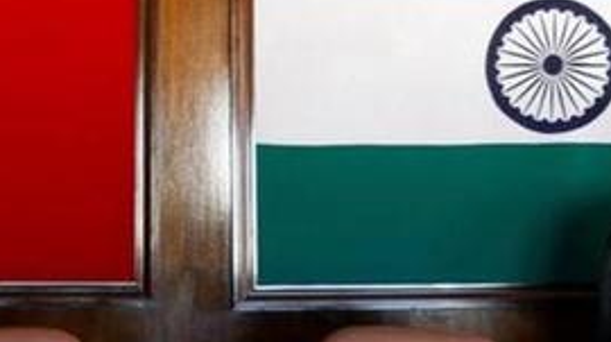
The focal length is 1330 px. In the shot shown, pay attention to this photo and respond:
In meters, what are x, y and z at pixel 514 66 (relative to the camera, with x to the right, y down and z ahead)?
(0.56, -0.28, 3.62)

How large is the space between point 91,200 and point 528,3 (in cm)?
128

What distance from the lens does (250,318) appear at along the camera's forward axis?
11.6 feet

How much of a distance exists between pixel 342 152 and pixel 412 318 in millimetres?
484

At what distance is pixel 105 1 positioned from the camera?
3503 millimetres

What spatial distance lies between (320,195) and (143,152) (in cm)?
49

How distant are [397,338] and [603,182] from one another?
4.00 feet

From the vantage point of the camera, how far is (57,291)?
347 cm

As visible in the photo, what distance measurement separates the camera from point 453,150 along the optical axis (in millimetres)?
3612

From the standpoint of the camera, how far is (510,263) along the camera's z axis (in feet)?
11.9

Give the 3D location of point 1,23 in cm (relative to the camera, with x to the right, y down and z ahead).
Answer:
(-81, -39, 348)

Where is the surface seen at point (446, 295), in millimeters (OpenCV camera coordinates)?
(377, 334, 3597)

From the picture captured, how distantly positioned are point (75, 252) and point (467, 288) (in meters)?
1.05

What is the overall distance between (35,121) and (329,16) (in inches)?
32.8

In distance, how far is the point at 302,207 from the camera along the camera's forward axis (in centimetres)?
356

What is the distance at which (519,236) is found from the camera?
363cm

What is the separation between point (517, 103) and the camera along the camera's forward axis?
363cm

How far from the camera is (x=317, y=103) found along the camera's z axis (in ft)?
11.7
